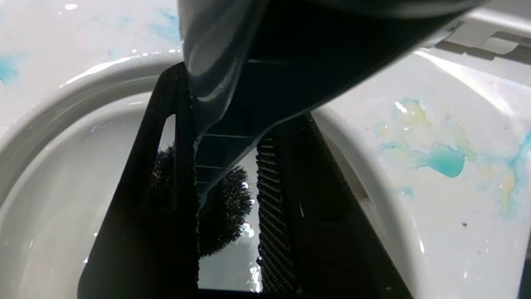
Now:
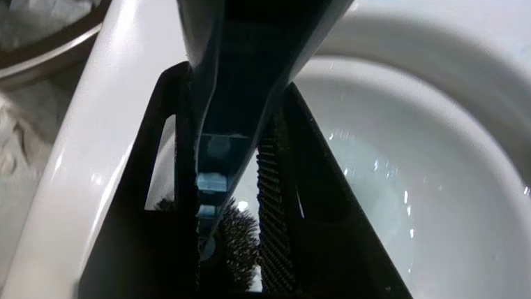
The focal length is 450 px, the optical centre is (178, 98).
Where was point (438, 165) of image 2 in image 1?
hidden
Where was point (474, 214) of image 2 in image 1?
hidden
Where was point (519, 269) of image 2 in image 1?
hidden
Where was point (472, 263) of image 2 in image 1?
hidden
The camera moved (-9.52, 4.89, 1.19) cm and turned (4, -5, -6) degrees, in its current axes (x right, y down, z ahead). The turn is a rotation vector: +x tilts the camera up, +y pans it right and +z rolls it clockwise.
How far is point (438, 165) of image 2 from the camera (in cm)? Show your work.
Same point in image 1: hidden, so can't triangulate
Estimated depth: about 35.0 cm
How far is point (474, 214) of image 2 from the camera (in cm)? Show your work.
Same point in image 1: hidden, so can't triangulate
Estimated depth: about 33.3 cm
